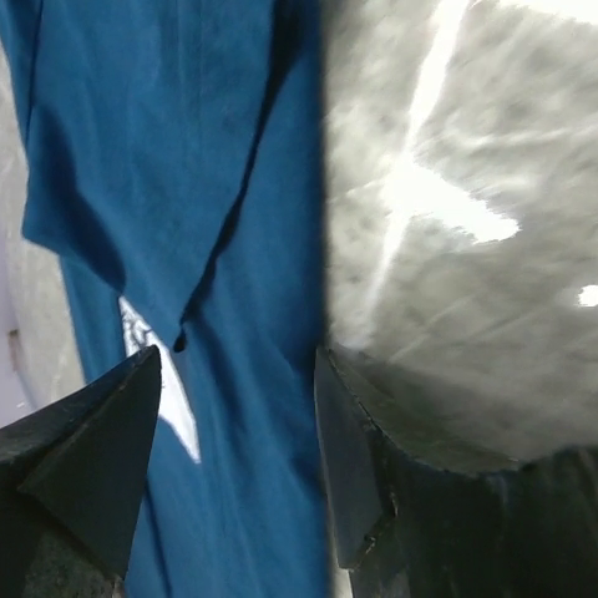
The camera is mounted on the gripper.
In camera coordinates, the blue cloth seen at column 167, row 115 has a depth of 168 mm.
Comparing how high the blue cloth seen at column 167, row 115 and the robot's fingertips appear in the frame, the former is higher.
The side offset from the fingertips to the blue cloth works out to 25 mm left.
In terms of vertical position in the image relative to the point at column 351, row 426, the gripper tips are further up.
